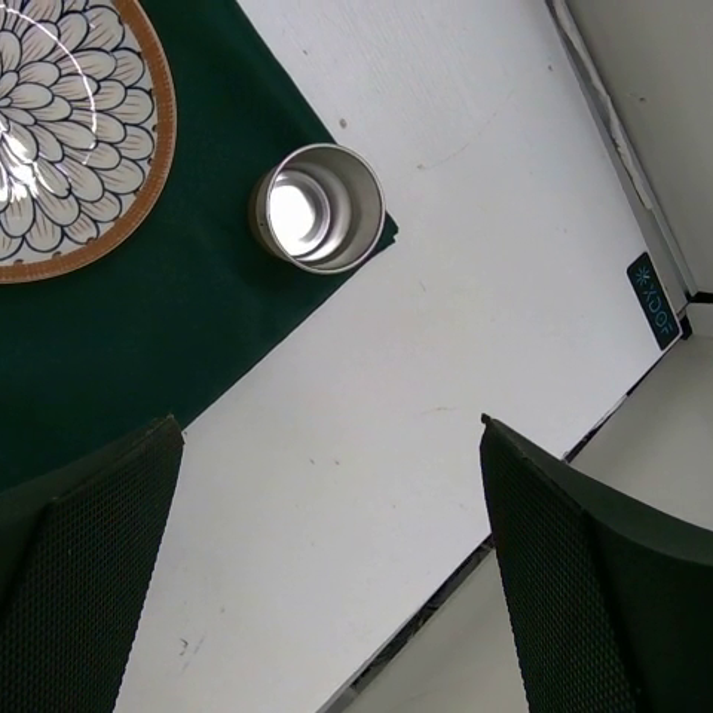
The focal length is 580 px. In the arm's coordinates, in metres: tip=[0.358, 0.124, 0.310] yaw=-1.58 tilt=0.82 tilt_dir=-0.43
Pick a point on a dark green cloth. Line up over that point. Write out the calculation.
Dark green cloth: at (8, 379)
Where the gripper would land: (181, 327)
Gap right in the picture ≈ -0.111 m
Gap up in the picture ≈ -0.030 m
Picture right, in the arm's axes = (cos(yaw), sin(yaw)) = (cos(-1.58), sin(-1.58)) = (-0.009, -1.000)
Picture up, in the arm's axes = (-sin(yaw), cos(yaw)) = (1.000, -0.009)
Move = gap right × picture right + gap up × picture up = -0.111 × (-0.009, -1.000) + (-0.030) × (1.000, -0.009) = (-0.029, 0.111) m
Goal = tip + move = (0.358, 0.124) + (-0.029, 0.111) = (0.329, 0.235) m
Distance to move = √((-0.029)² + 0.111²) = 0.115 m
Lined up before the move (within 0.02 m)? 0.115 ≥ 0.02, so no
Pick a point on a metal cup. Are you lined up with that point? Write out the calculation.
Metal cup: at (318, 207)
Where the gripper would land: (181, 327)
Gap right in the picture ≈ 0.103 m
Gap up in the picture ≈ 0.088 m
Picture right, in the arm's axes = (cos(yaw), sin(yaw)) = (cos(-1.58), sin(-1.58)) = (-0.009, -1.000)
Picture up, in the arm's axes = (-sin(yaw), cos(yaw)) = (1.000, -0.009)
Move = gap right × picture right + gap up × picture up = 0.103 × (-0.009, -1.000) + 0.088 × (1.000, -0.009) = (0.087, -0.104) m
Goal = tip + move = (0.358, 0.124) + (0.087, -0.104) = (0.445, 0.020) m
Distance to move = √(0.087² + (-0.104)²) = 0.136 m
Lined up (within 0.02 m)? 0.136 ≥ 0.02, so no
